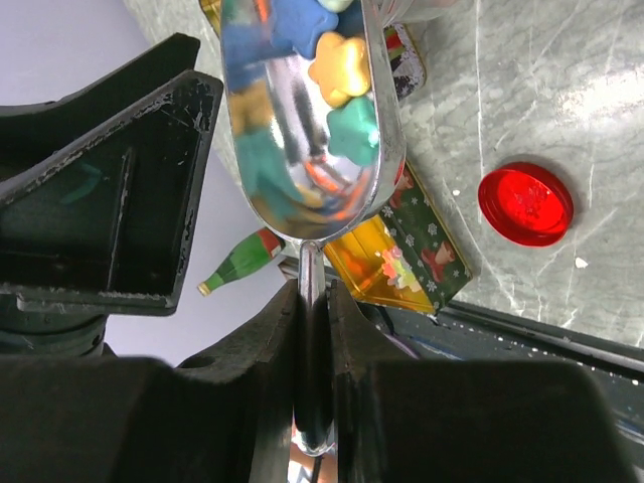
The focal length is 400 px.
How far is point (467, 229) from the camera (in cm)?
35.1
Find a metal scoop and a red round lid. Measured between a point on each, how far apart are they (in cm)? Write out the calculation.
Metal scoop: pixel (309, 191), depth ≈ 14.0 cm
Red round lid: pixel (524, 200), depth ≈ 28.2 cm
Gap in the image plane ≈ 14.7 cm
Depth gap = 28.2 - 14.0 = 14.2 cm
Distance = √(gap in the image plane² + depth gap²) = √(14.7² + 14.2²) = 20.4 cm
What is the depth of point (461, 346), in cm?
47.8
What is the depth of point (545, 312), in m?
0.334
